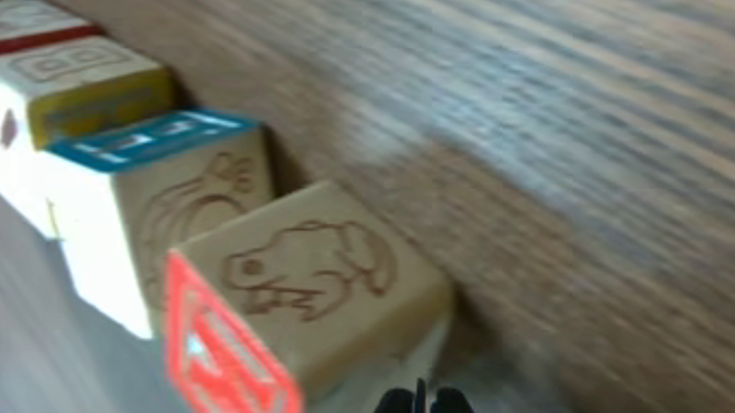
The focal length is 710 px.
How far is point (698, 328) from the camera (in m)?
0.082
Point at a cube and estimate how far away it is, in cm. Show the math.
Pixel: (308, 295)
Edges: (196, 412), (389, 229)
Size in pixels = sqrt((389 - 196)^2 + (412 - 229)^2) = 266 px
True size ≈ 3.9 cm
Distance from the camera = focal length * true size / size in pixels = 710 * 3.9 / 266 = 10.4 cm
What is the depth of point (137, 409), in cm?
24.2
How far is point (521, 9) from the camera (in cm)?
8.4
